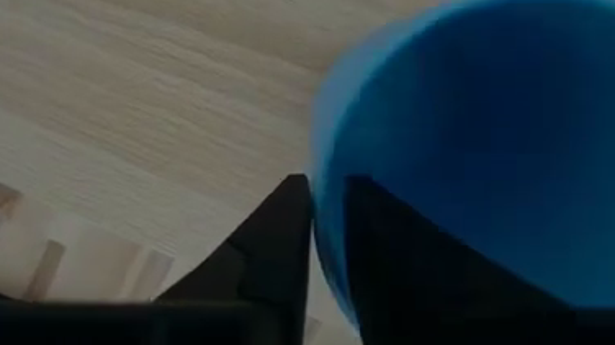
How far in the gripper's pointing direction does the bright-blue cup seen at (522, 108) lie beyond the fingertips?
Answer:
4 centimetres
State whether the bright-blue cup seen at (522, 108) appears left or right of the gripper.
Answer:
right
